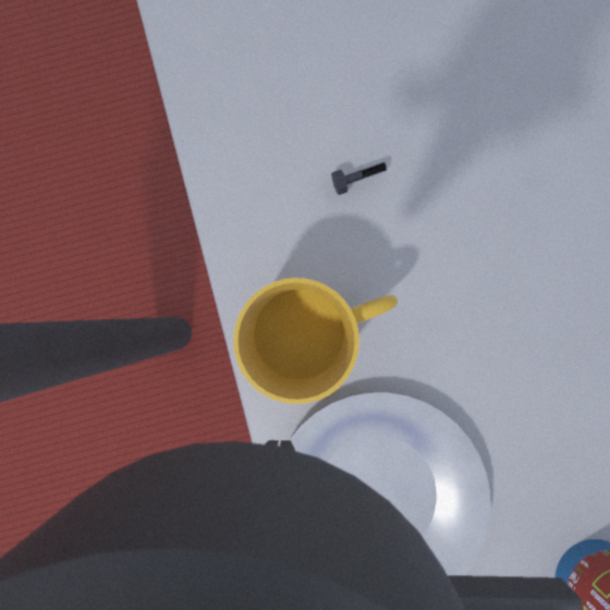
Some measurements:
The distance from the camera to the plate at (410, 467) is 316 millimetres.
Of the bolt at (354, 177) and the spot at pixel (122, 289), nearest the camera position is the bolt at (354, 177).
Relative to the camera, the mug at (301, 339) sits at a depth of 319 millimetres.
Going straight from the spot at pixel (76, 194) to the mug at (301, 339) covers 998 millimetres.
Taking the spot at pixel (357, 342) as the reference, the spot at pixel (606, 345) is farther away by 76 millimetres.
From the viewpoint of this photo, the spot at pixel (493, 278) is 323 millimetres away.
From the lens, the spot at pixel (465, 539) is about 305 millimetres away.
